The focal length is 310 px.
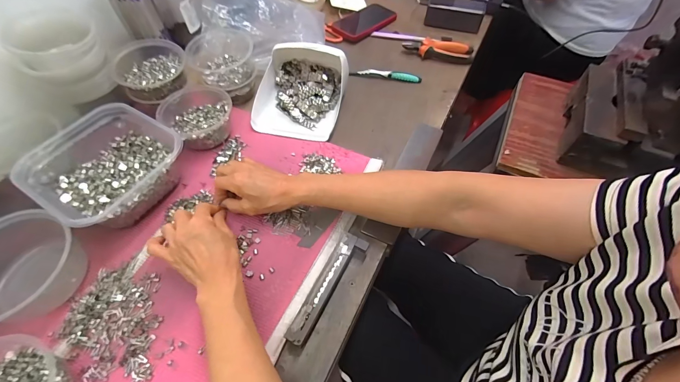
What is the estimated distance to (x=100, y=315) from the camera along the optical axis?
1.225 feet

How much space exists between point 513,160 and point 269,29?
0.548m

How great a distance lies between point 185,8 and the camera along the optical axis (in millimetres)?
621

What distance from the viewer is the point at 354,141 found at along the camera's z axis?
21.11 inches

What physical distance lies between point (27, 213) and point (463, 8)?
86.5cm

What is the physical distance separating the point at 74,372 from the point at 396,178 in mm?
432

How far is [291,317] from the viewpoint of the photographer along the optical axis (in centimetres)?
37.5

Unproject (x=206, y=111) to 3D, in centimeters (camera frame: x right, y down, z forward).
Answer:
(-23.4, -14.0, 53.8)

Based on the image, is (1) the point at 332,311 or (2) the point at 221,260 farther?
(1) the point at 332,311

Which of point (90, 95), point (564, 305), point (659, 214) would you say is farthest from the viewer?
point (90, 95)

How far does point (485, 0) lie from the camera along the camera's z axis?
2.432 feet

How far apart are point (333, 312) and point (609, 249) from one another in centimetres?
29.2

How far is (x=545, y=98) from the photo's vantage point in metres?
0.656

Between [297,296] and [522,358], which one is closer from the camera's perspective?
[522,358]

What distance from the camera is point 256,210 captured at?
1.368ft

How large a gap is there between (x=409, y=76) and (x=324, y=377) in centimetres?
54.6

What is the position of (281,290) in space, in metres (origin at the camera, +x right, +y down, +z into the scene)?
(-0.075, 0.128, 0.394)

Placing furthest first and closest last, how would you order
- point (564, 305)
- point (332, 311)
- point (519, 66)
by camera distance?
point (519, 66) > point (332, 311) > point (564, 305)

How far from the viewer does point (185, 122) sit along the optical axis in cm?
53.1

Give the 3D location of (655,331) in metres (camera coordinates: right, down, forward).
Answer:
(0.208, 0.093, 0.203)

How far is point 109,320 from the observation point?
1.215 ft

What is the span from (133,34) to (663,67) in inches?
33.65

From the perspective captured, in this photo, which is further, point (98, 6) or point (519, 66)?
point (519, 66)
